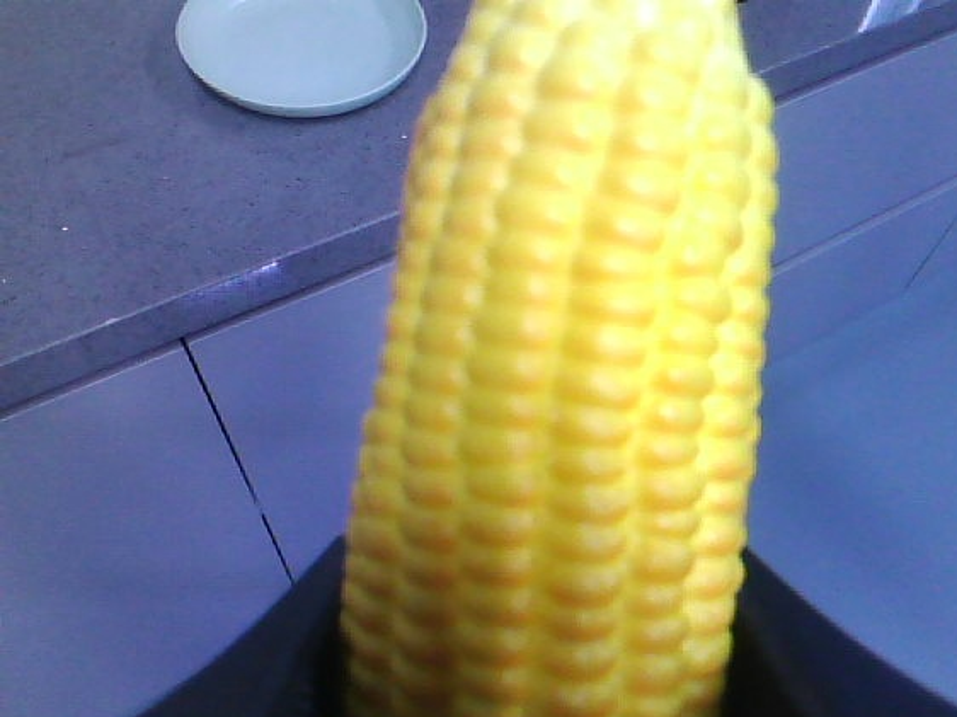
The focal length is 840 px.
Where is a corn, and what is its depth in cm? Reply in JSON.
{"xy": [542, 578], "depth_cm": 8.5}
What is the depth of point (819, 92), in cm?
83.0
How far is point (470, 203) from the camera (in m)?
0.088
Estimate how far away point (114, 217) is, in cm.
59.5
